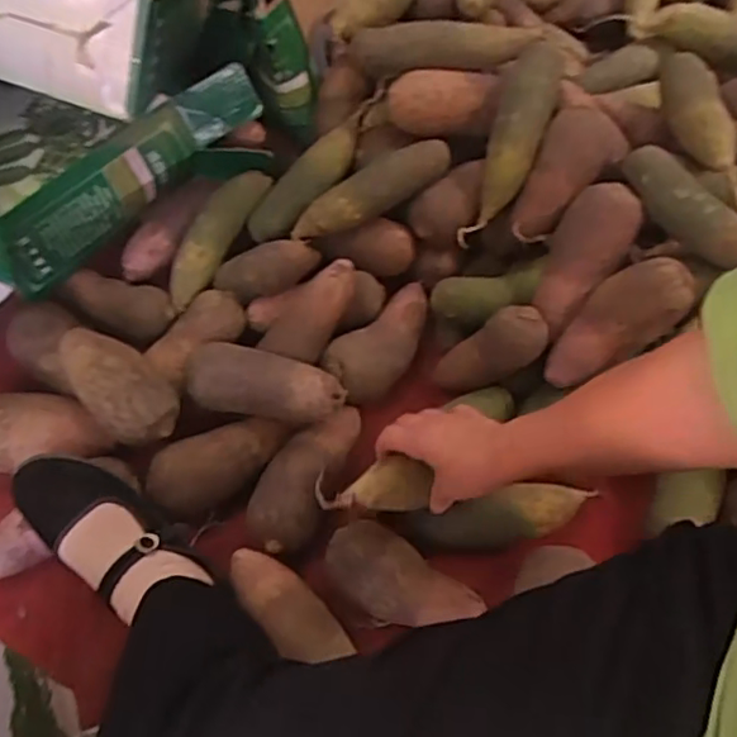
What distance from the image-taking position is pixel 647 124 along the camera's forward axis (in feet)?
2.959

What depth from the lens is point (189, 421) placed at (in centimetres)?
75.3

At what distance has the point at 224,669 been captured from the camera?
0.316 meters

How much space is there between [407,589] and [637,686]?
13.30 inches

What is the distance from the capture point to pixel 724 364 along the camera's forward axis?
382 mm

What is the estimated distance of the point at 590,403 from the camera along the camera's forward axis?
0.512 m

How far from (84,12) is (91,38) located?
0.082 feet

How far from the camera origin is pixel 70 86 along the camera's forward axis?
0.701 m

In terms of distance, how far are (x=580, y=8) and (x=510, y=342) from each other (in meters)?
0.712

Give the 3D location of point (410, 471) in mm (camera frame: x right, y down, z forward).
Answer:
(35, 93, 644)

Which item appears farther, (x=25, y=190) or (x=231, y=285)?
(x=231, y=285)

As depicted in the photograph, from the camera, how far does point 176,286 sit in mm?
846

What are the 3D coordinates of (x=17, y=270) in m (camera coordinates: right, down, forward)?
(-0.401, -0.112, 0.765)

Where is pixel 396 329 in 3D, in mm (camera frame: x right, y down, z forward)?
(30, -44, 846)

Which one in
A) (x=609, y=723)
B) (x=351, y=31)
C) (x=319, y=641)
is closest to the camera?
(x=609, y=723)

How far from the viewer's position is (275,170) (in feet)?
3.152

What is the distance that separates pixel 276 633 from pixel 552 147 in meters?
0.594

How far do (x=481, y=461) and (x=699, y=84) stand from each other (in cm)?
58.3

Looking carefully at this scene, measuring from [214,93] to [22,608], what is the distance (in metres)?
0.602

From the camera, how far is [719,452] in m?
0.444

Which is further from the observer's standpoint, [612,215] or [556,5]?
[556,5]

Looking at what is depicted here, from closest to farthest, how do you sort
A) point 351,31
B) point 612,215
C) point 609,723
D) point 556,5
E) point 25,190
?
1. point 609,723
2. point 25,190
3. point 612,215
4. point 351,31
5. point 556,5

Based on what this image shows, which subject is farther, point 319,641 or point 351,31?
point 351,31
